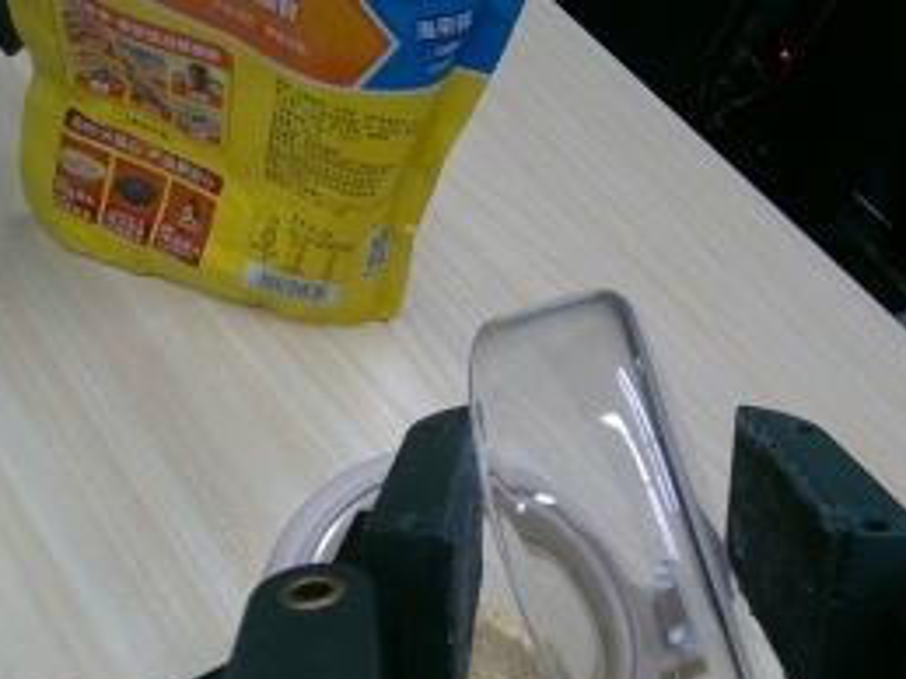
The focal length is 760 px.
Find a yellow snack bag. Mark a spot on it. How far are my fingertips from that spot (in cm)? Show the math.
Where the fingertips would meet: at (600, 464), depth: about 11.2 cm
Yellow snack bag: at (239, 124), depth: about 23.9 cm
Ahead = object depth - fingertip depth = 23.9 - 11.2 = 12.7 cm
Right of the fingertips: about -10.4 cm
Down from the fingertips: about -10.0 cm
Total distance = sqrt(ahead^2 + right^2 + down^2) = sqrt(12.7^2 + (-10.4)^2 + (-10.0)^2) = 19.2 cm
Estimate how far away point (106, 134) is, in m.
0.253
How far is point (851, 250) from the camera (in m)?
1.925
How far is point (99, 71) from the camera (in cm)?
23.8
